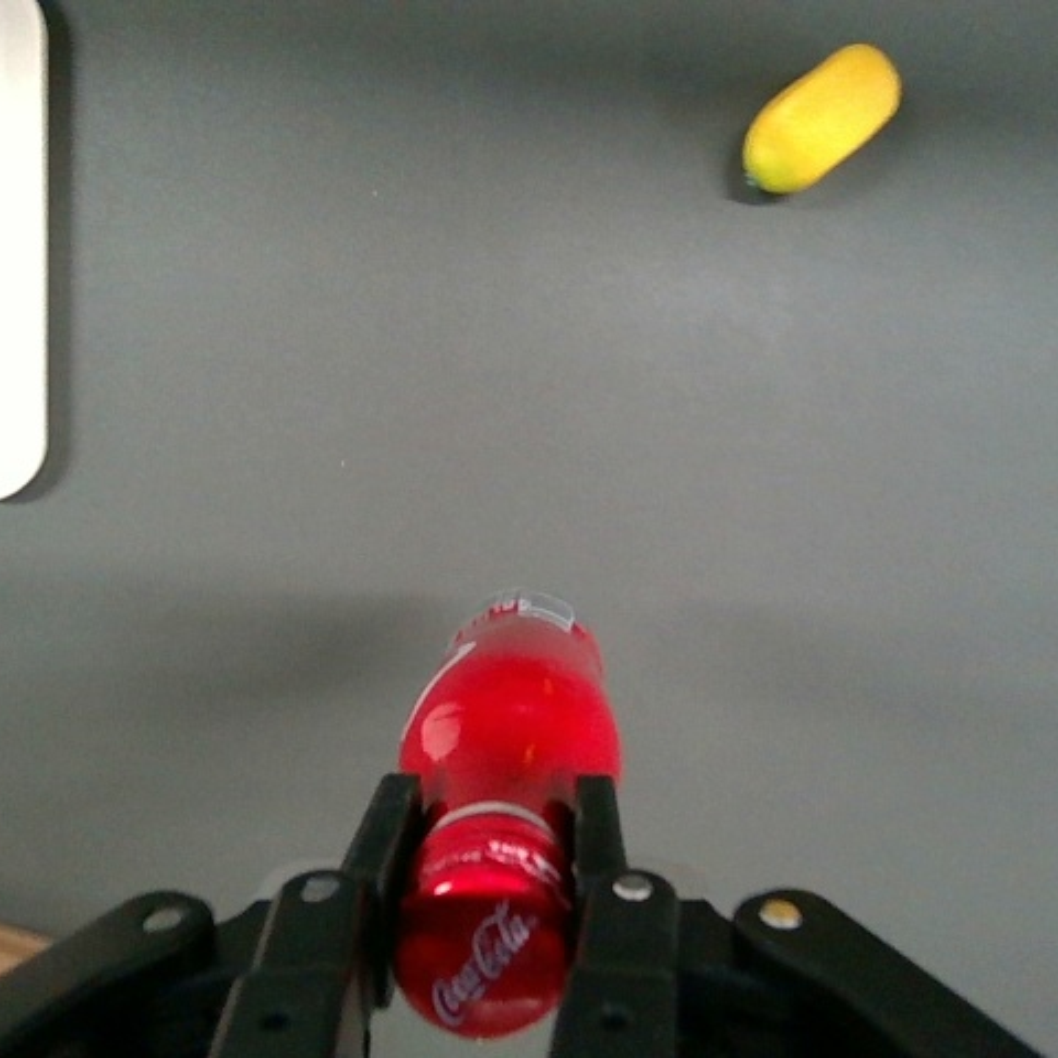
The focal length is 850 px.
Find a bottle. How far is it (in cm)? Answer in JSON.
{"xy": [512, 721], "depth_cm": 16.4}
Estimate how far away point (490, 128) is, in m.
0.440
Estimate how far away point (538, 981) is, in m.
0.118
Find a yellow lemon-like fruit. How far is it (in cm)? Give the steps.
Location: (834, 109)
Edge pixels: (791, 83), (847, 154)
Apparent size = sqrt((847 - 791)^2 + (154 - 83)^2) = 90 px
Actual size: about 4.5 cm
Depth = focal length * actual size / apparent size = 850 * 4.5 / 90 = 42.5 cm
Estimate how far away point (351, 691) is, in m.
0.487
